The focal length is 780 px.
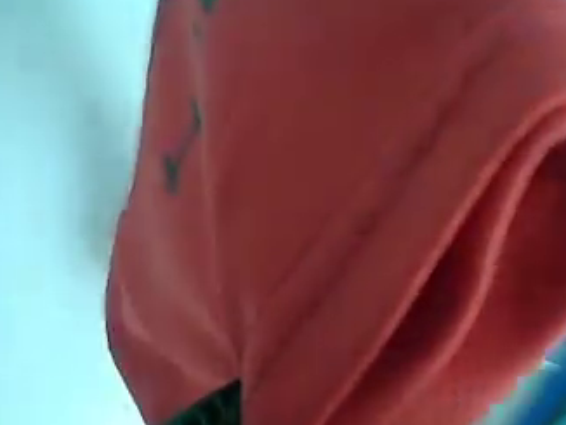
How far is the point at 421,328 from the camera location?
96 millimetres

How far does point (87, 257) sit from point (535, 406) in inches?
6.42

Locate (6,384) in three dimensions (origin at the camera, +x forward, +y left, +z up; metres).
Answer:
(0.264, 0.092, -0.057)

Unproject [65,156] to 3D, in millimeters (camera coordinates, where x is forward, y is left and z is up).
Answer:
(272, 72, 18)

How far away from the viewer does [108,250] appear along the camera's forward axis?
271mm

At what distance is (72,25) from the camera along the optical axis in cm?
27.6

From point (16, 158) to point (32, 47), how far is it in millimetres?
37

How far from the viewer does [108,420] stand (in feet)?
0.875

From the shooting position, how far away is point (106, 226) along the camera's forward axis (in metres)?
0.272

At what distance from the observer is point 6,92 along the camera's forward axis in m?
0.272

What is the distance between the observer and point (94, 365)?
26.8cm

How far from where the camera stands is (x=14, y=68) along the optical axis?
27.3cm

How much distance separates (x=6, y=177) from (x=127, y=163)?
39 millimetres
